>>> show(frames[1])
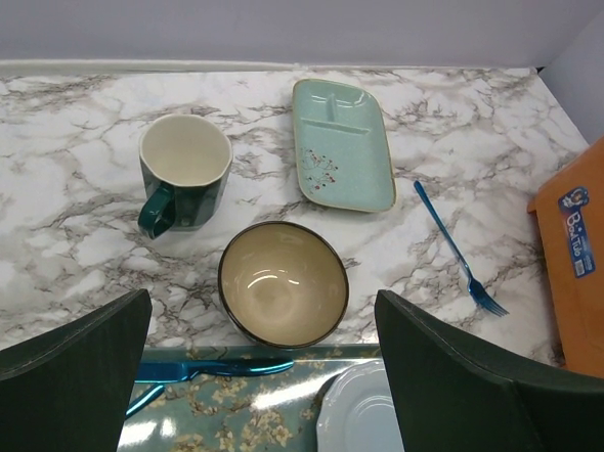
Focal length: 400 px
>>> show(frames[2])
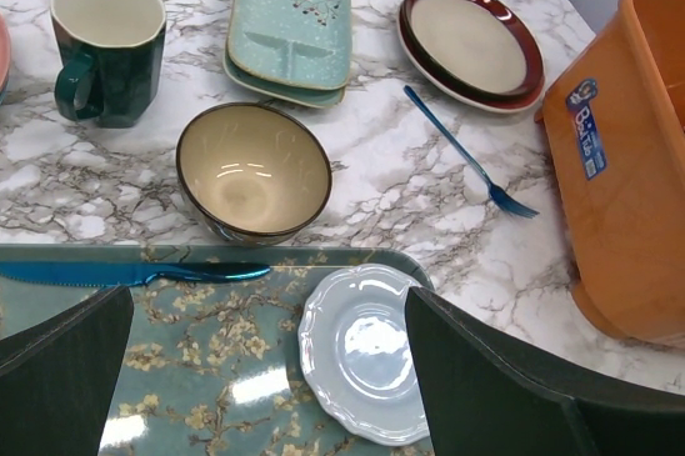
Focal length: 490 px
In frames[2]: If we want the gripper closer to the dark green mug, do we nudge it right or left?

Left.

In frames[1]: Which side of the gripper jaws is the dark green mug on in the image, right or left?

Left.

